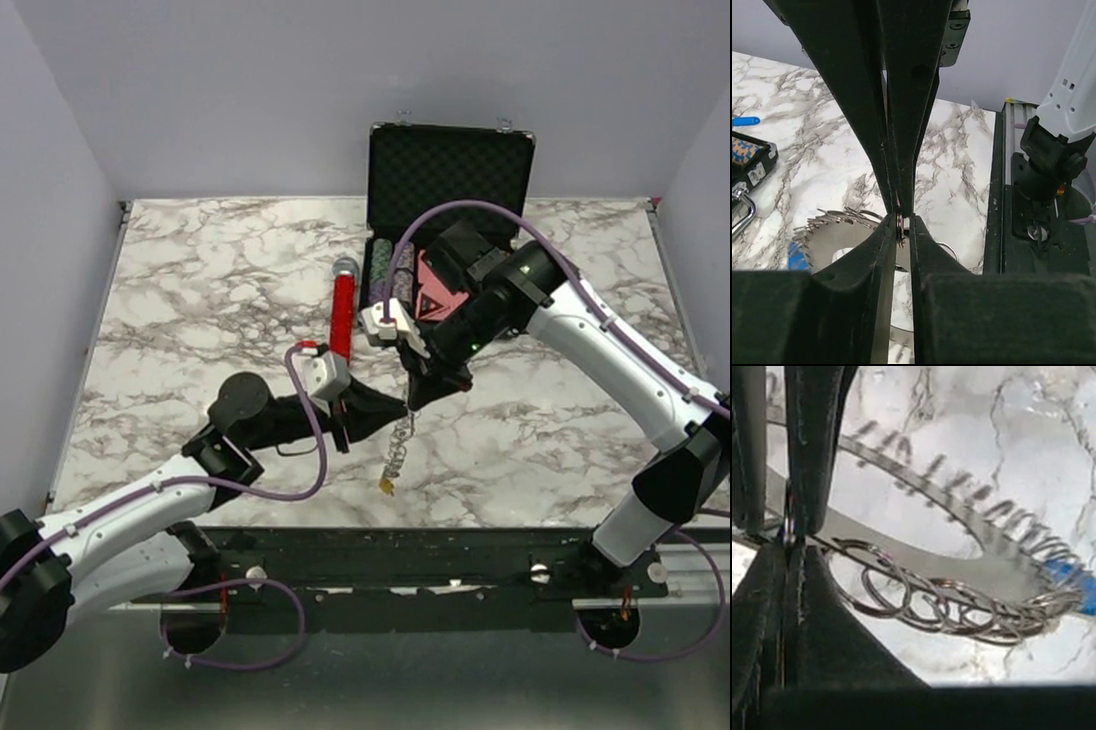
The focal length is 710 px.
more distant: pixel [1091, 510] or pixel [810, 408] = Pixel [1091, 510]
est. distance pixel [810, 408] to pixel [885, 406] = 25.4 cm
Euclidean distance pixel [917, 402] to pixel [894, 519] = 6.2 cm
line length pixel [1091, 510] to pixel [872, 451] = 11.4 cm
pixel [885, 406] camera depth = 36.2 cm
